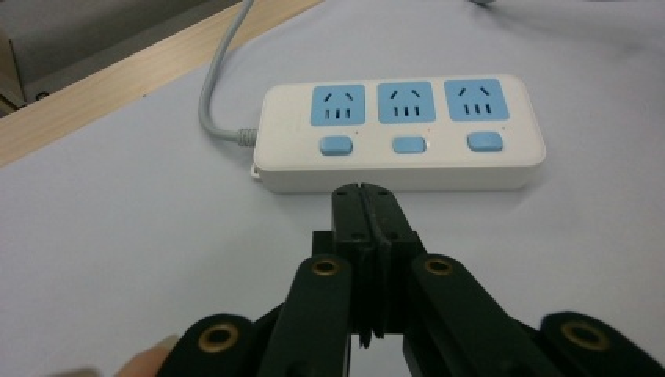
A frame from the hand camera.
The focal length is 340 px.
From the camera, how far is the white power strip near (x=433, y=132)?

Approx. 20.1 centimetres

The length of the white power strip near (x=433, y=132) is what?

Approx. 16.8 centimetres

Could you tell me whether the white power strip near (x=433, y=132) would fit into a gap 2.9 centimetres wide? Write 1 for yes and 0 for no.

0

